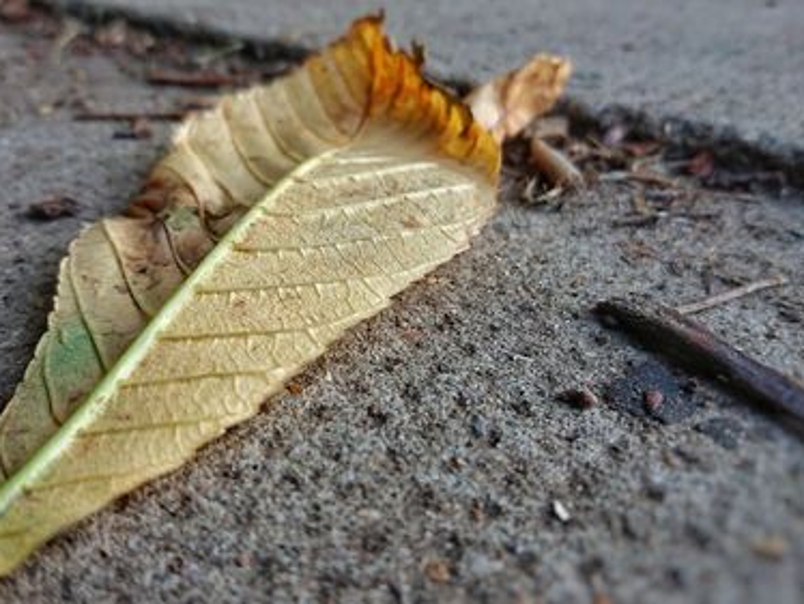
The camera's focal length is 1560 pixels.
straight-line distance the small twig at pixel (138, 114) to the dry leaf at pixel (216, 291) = 11.5 cm.
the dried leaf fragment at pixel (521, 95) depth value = 33.2 cm.
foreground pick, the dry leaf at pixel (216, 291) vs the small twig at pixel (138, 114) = The dry leaf.
